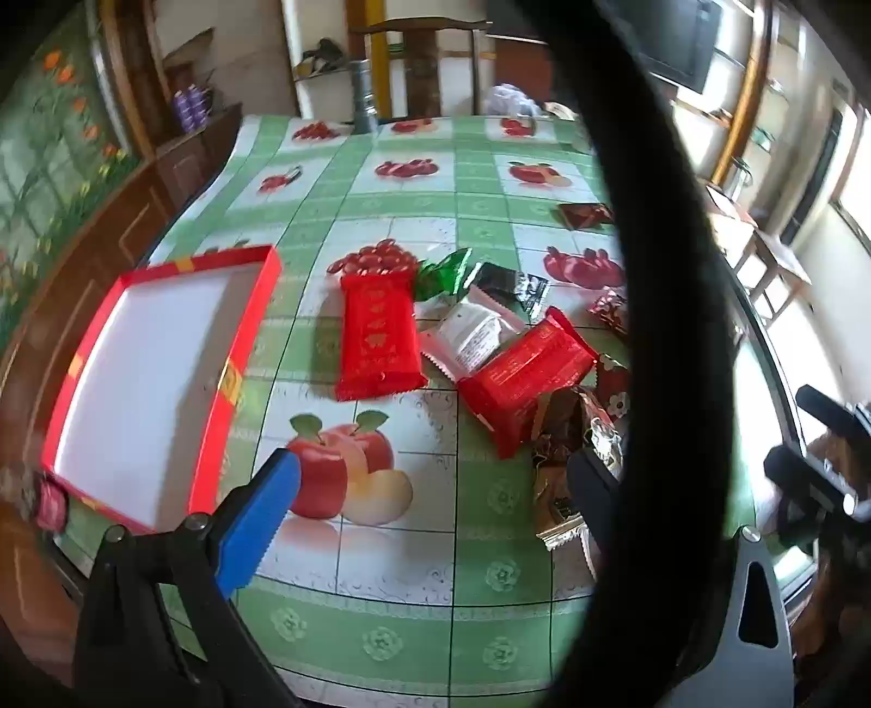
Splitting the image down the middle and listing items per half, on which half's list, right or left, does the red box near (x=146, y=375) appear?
Left.
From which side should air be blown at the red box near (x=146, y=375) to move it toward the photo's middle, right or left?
Left.
